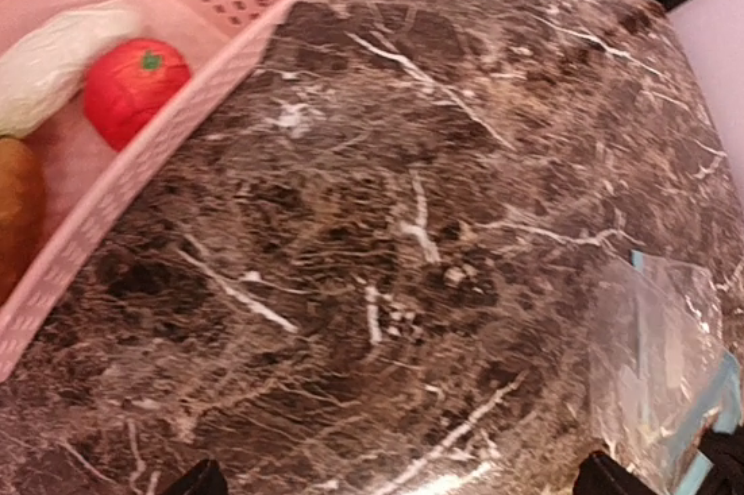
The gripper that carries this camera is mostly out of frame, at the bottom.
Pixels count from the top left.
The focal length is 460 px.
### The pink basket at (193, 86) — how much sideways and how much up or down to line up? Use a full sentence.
Depth aside, aligning with the pink basket needs a move of 3.8 inches left and 2.9 inches up.

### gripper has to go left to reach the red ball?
yep

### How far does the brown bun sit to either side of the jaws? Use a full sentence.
The left/right displacement of the brown bun relative to the tool tip is 7.5 inches left.

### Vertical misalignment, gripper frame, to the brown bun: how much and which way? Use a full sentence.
Viewed through the wrist-mounted camera, the brown bun is displaced vertically from the gripper's boresight by 1.1 inches up.

